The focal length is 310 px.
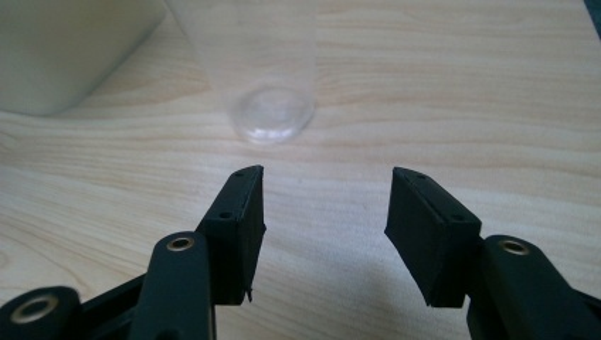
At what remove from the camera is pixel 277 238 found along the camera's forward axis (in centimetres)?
13.7

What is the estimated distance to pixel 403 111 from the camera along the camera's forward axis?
0.172 m

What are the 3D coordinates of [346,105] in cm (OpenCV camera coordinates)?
(2.7, -3.7, 17.9)

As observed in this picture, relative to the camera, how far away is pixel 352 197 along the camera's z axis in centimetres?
14.5

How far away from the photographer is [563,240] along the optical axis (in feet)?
0.410

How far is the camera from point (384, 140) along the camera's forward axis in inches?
6.36

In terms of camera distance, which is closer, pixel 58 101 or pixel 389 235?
pixel 389 235

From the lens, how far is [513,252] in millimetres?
64

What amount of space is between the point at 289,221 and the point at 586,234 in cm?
12.3

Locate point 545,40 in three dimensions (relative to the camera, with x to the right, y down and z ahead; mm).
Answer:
(156, -82, 194)

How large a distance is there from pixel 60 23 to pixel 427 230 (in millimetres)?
224

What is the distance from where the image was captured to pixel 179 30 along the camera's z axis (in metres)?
0.244

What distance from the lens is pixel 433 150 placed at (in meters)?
0.155

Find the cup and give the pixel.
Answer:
(262, 70)

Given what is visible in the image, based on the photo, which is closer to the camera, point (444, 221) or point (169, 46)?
point (444, 221)

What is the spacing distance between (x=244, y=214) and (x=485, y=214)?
0.112 meters

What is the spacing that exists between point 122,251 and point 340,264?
0.099m

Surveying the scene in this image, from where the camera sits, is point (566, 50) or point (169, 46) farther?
point (169, 46)
